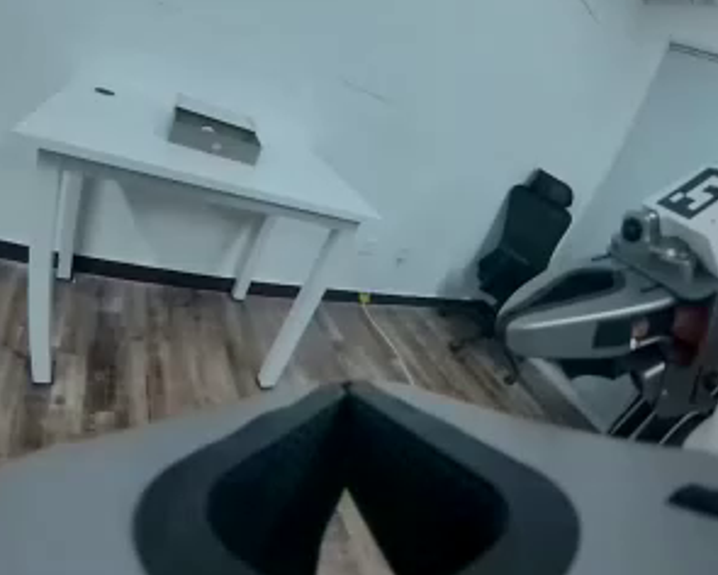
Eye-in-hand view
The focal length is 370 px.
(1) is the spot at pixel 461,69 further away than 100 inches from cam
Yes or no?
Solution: no
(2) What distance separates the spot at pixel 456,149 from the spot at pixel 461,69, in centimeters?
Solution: 43.9 centimeters
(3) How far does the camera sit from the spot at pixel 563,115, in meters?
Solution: 2.154 meters
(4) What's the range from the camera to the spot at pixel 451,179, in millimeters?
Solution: 1945 millimeters
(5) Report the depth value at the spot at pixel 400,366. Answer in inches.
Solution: 71.1 inches
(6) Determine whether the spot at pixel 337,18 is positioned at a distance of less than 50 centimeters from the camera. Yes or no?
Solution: no
